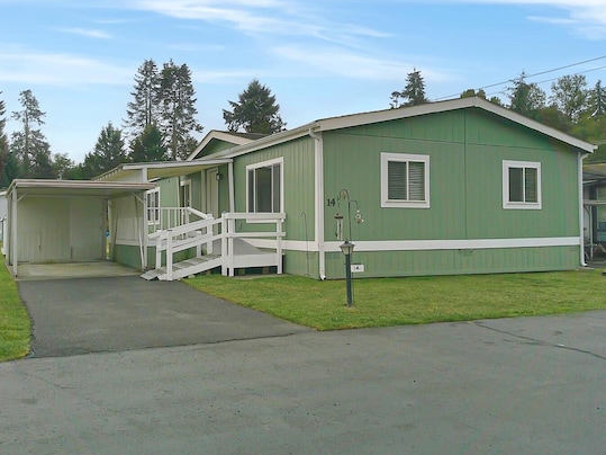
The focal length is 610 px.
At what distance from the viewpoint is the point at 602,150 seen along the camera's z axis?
158 feet

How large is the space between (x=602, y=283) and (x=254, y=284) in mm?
7804

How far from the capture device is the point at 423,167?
48.4 feet

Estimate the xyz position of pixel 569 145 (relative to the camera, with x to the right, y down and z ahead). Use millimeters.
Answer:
(7370, -2256, 17049)

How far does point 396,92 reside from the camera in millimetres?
70478

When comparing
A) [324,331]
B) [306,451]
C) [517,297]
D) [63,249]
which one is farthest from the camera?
[63,249]

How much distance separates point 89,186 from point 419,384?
1218cm

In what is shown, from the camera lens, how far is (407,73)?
231 ft

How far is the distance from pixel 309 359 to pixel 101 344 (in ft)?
8.35

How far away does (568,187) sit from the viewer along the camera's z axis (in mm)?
17111

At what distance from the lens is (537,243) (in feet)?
53.7

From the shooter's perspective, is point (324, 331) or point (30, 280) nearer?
point (324, 331)

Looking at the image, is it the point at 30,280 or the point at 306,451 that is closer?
the point at 306,451

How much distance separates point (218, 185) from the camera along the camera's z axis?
18909 mm

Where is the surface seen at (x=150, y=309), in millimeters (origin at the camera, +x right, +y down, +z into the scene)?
(-2471, 1317, 9785)

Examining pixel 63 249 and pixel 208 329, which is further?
pixel 63 249

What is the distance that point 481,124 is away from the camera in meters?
15.7

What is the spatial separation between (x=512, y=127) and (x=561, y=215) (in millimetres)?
2881

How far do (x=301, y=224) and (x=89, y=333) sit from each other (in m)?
7.03

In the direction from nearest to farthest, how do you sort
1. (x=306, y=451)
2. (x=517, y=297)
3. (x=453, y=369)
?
(x=306, y=451)
(x=453, y=369)
(x=517, y=297)

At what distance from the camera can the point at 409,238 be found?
1443 cm

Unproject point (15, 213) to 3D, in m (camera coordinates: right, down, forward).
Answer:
(-7.03, -0.34, 14.72)

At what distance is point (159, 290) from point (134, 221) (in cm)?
599
